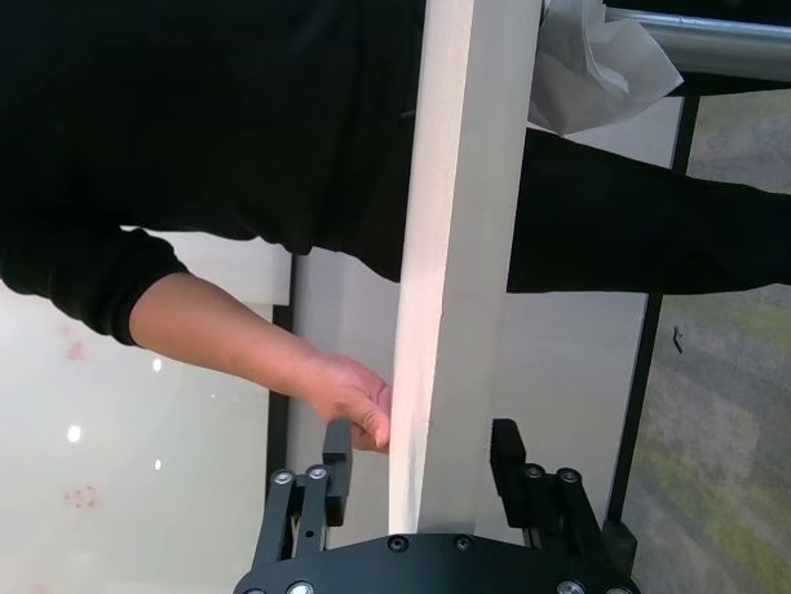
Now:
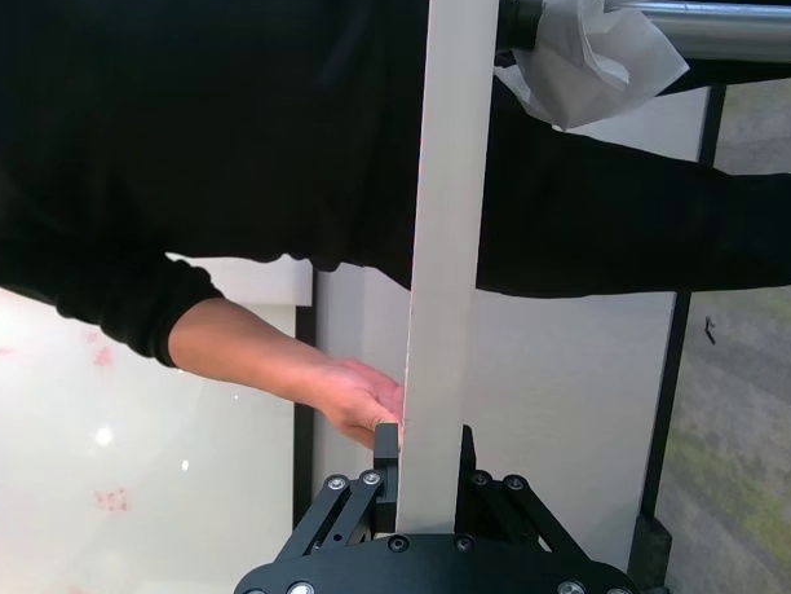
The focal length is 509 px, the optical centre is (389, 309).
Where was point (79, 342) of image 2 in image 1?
[52, 335]
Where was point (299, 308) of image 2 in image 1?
[276, 307]
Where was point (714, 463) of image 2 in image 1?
[678, 469]
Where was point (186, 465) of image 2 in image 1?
[159, 465]
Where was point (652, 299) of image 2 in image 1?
[624, 307]
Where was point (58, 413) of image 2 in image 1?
[27, 407]
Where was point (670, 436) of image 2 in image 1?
[637, 442]
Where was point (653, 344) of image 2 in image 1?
[623, 352]
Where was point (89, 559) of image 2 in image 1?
[54, 557]
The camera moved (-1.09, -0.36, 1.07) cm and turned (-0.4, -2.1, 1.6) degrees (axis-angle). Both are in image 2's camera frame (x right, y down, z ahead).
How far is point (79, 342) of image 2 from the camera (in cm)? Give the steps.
In image 1: (52, 335)
Lens distortion: small
With the camera's turn undone = (52, 335) rotated by (0.4, 2.1, -1.6) degrees = (79, 340)
Parallax in y = 340 - 342 = -2 px, too small to triangulate
Depth by eye ≈ 132.4 cm
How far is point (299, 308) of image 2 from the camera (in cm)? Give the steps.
In image 1: (276, 307)
Lens distortion: small
With the camera's turn undone = (276, 307) rotated by (0.4, 2.1, -1.6) degrees = (295, 306)
Parallax in x = 295 - 299 = -4 px, too small to triangulate
Depth by eye ≈ 131.7 cm
